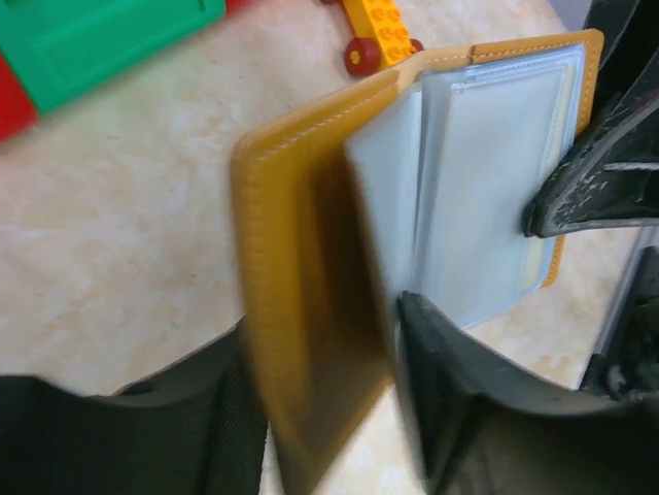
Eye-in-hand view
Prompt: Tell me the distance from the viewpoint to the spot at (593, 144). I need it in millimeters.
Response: 152 mm.

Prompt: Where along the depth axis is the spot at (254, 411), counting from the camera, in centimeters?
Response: 10.4 cm.

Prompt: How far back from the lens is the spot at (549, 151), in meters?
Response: 0.150 m.

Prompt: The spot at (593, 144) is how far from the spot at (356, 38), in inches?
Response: 8.6 in.

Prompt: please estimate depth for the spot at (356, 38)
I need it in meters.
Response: 0.322 m.

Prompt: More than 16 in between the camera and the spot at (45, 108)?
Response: No.

